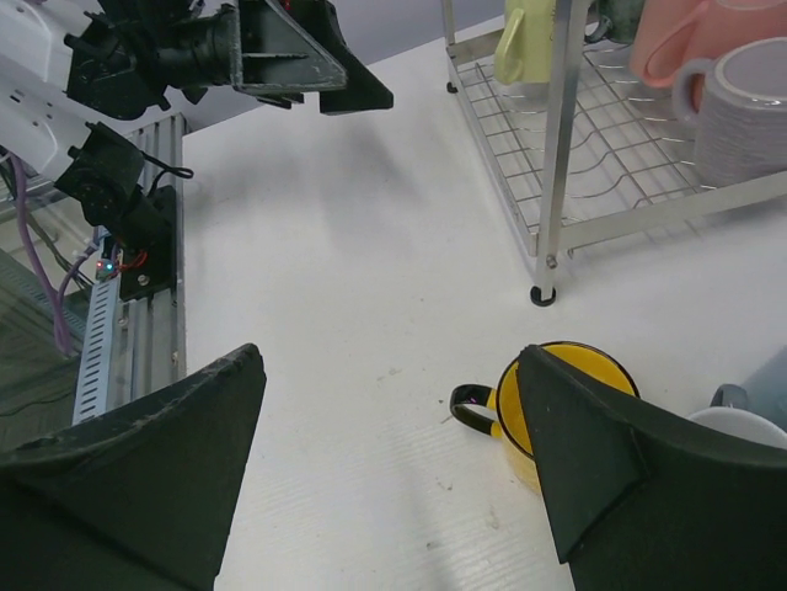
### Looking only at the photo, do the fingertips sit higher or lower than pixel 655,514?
Higher.

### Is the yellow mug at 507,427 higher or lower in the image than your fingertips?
Lower.

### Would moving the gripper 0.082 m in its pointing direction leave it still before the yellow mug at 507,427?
No.

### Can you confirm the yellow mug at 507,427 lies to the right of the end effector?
Yes.

